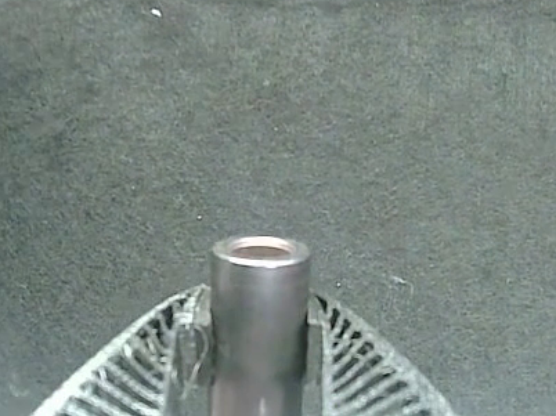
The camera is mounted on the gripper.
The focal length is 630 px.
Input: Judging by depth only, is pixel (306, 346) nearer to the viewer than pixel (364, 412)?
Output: No
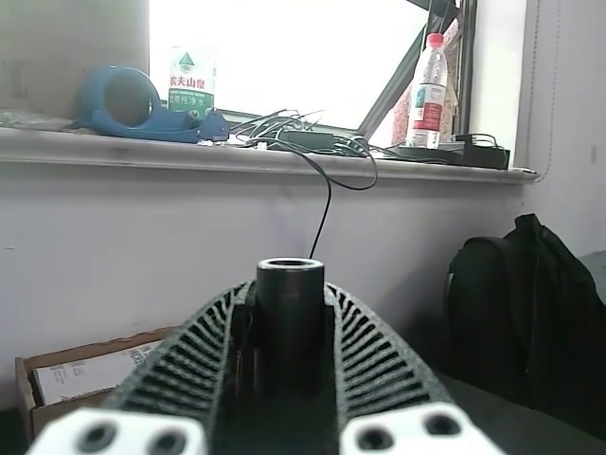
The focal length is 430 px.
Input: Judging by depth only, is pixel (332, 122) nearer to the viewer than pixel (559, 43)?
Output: Yes
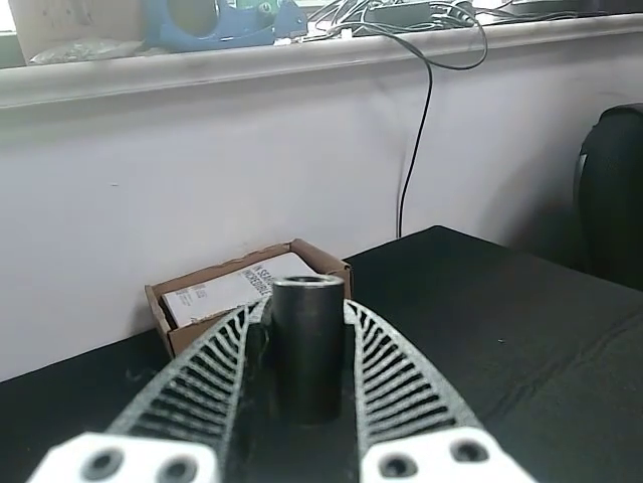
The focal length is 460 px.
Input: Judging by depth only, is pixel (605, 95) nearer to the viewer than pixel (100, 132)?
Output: No
